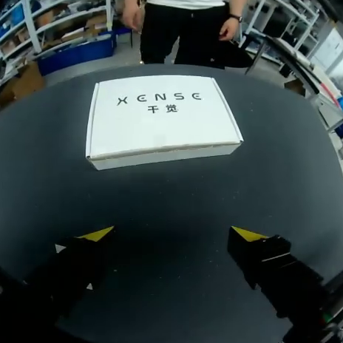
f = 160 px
Please estimate how far the point at (x=165, y=156) lies from the closed white box at (x=162, y=121).
4.4 cm

Please estimate how far the point at (x=111, y=289) lies from the point at (x=275, y=109).
48.2 cm

Please estimate how far the point at (x=50, y=137) lies from the point at (x=275, y=79).
294.7 cm

Please estimate how far the point at (x=206, y=262) lies from the point at (x=133, y=63).
186.2 cm

Does the point at (x=50, y=137) lie farther from the camera than the closed white box at (x=162, y=121)? Write 1 for yes and 0 for no.
1

Relative to the camera, is the point at (x=165, y=156) nearer than the point at (x=275, y=109)? Write 1 for yes and 0 for no.
1

Give me the depth of the point at (x=206, y=262).
17.5 cm

How far off is the point at (x=111, y=289) from whoever took this picture?
14.7 cm

